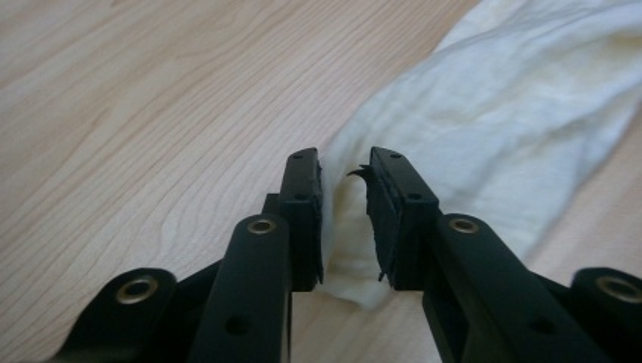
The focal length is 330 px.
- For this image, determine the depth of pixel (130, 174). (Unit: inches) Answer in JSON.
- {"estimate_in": 6.0}
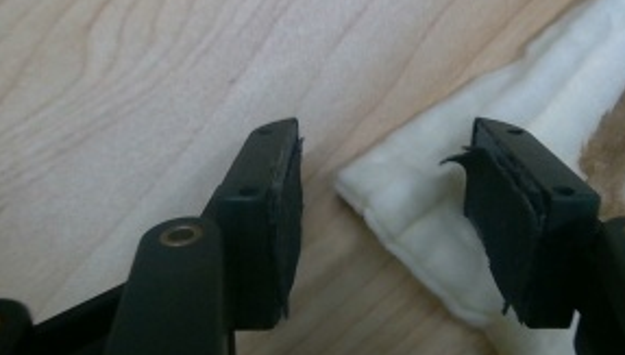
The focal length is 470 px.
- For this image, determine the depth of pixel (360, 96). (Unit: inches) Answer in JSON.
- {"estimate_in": 4.5}
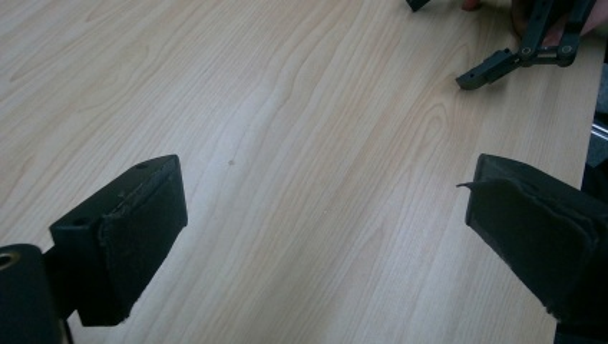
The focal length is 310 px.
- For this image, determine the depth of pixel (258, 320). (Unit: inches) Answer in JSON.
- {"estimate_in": 7.2}
